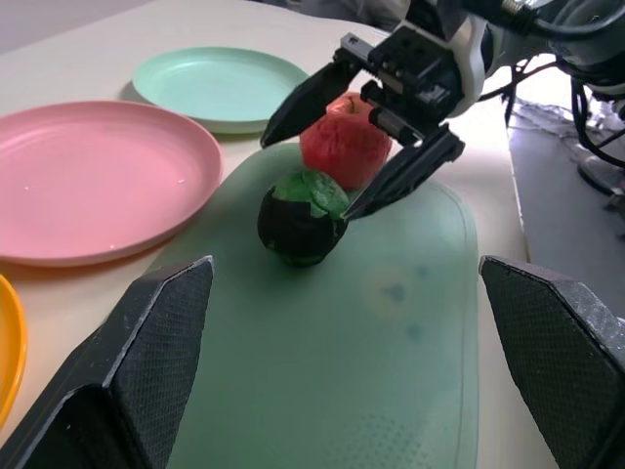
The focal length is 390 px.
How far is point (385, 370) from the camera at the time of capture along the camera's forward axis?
214mm

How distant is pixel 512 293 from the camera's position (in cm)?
8.6

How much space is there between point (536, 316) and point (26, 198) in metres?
0.33

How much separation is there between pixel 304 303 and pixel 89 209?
173 mm

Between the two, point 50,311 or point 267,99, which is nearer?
point 50,311

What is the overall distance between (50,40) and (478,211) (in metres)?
0.56

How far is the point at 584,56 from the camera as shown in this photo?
27.4cm

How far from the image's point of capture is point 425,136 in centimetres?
23.3

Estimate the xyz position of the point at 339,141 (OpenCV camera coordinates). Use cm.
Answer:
(2.0, -7.2, 29.2)

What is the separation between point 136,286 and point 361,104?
0.27 meters

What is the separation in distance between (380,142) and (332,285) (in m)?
0.12

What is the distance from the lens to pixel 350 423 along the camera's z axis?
7.55 inches

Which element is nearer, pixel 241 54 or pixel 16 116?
pixel 16 116

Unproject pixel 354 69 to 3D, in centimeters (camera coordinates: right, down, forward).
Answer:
(2.6, -10.4, 24.0)

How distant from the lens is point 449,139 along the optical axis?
210mm

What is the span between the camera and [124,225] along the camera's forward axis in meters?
0.27

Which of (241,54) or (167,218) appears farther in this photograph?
(241,54)

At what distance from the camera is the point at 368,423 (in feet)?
0.63

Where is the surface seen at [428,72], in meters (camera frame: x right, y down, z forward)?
(0.062, -0.088, 0.206)

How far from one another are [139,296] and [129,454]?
26mm

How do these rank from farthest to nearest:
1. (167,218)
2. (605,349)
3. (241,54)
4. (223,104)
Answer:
1. (241,54)
2. (223,104)
3. (167,218)
4. (605,349)

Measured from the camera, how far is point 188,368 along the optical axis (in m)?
0.08

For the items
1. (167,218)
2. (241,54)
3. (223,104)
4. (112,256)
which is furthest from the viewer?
(241,54)
